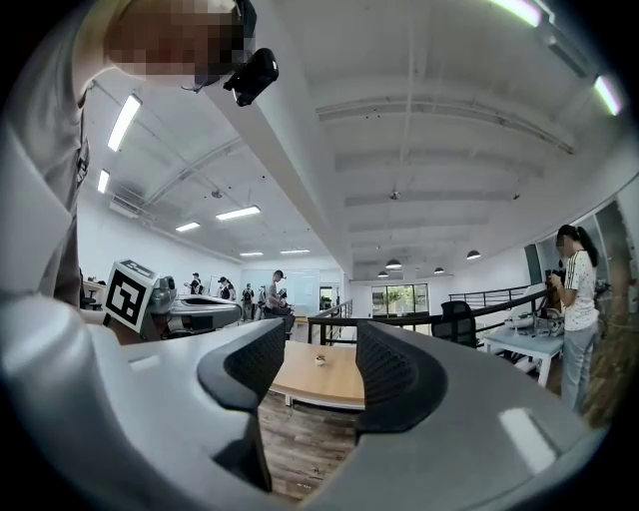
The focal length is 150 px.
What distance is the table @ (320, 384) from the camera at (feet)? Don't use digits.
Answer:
two feet
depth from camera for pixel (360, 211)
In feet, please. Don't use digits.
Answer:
fifteen feet
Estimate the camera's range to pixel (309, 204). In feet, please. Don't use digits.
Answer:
five feet
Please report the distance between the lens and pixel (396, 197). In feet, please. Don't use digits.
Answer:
eight feet
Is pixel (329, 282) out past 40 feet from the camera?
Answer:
no
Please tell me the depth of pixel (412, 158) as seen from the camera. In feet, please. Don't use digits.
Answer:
eight feet
